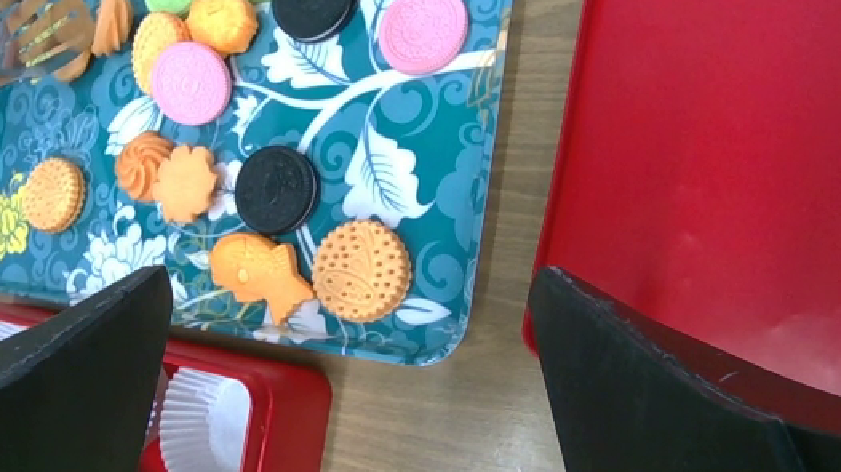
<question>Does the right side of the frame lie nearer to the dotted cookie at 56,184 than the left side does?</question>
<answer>no</answer>
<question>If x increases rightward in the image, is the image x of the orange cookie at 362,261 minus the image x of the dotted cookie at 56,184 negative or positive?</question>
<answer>positive</answer>
